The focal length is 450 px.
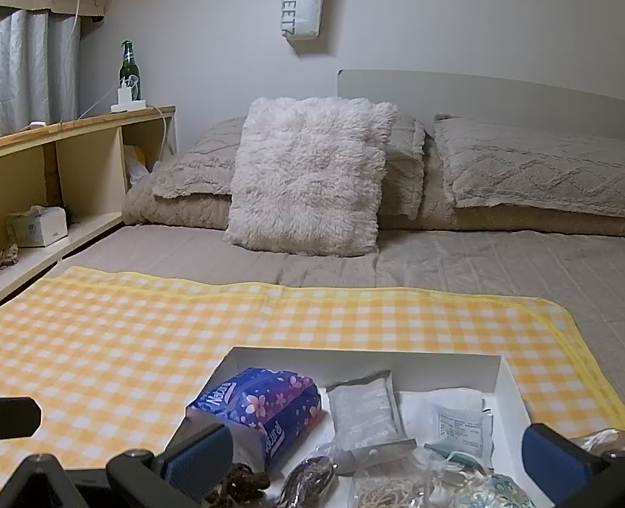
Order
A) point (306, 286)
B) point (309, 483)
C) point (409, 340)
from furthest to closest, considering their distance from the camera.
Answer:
1. point (306, 286)
2. point (409, 340)
3. point (309, 483)

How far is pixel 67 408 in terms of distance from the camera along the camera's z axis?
1.525 ft

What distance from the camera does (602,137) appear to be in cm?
118.8

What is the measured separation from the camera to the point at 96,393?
50.2cm

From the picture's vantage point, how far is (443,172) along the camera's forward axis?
3.593ft

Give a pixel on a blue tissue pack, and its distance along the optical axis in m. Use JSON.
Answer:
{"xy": [265, 406], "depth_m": 0.385}

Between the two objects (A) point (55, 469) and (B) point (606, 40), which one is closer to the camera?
(A) point (55, 469)

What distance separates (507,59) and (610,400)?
115.9 centimetres

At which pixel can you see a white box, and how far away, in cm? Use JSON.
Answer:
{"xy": [510, 385], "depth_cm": 41.4}

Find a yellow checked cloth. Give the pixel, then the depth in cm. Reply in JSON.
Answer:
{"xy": [119, 332], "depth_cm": 65.1}

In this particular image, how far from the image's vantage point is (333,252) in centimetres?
92.8

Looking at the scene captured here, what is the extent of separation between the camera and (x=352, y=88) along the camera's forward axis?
1346 millimetres

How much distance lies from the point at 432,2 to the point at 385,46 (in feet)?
0.689

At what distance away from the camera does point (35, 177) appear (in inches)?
43.86

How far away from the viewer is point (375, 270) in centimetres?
84.4

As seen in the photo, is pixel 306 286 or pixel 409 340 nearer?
pixel 409 340

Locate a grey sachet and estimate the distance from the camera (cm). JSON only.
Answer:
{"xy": [362, 415], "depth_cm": 41.3}

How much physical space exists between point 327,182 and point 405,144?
32.6 centimetres

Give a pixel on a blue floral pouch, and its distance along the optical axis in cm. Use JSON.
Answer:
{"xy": [492, 507], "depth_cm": 26.3}

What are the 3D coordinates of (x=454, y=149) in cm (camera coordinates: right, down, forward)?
(36.1, -28.2, 111.5)

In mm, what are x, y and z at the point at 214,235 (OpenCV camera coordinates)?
(-246, -50, 1111)

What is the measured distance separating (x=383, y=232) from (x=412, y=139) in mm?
297
